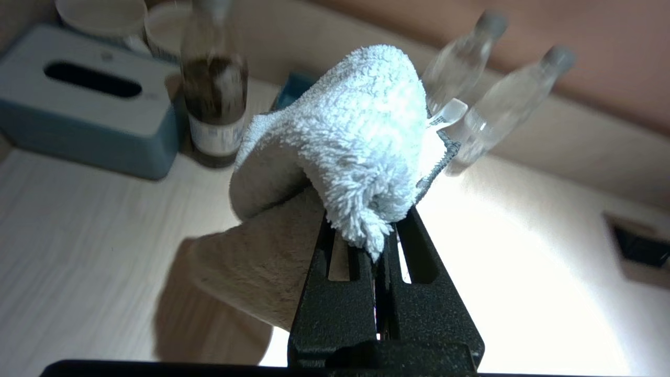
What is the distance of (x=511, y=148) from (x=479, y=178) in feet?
0.278

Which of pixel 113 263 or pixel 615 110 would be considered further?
pixel 615 110

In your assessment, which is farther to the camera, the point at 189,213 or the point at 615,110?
the point at 615,110

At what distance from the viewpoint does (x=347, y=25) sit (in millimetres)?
420

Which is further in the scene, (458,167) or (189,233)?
(458,167)

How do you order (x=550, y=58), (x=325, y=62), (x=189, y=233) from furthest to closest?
1. (x=325, y=62)
2. (x=189, y=233)
3. (x=550, y=58)

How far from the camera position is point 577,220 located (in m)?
0.599

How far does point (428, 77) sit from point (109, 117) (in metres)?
0.361

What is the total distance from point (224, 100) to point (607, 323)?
62.3 centimetres

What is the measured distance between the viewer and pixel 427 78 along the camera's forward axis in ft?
1.427

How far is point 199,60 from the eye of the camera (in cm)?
28.6

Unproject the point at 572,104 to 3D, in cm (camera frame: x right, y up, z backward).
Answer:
(34.2, 12.9, -48.9)

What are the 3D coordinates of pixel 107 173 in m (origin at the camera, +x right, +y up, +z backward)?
(-0.263, 0.024, -0.389)

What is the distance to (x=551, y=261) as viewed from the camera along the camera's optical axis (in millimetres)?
537

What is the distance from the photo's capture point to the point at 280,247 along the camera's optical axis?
149mm

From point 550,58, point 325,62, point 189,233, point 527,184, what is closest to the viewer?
point 550,58

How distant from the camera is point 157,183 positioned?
0.401 metres

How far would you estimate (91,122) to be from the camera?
1.039ft

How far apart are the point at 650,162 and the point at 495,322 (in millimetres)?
414

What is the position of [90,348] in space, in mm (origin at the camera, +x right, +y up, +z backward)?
(-228, -143, -313)

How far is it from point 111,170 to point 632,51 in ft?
2.152

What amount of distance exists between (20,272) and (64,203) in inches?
2.99

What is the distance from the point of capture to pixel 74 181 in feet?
1.230
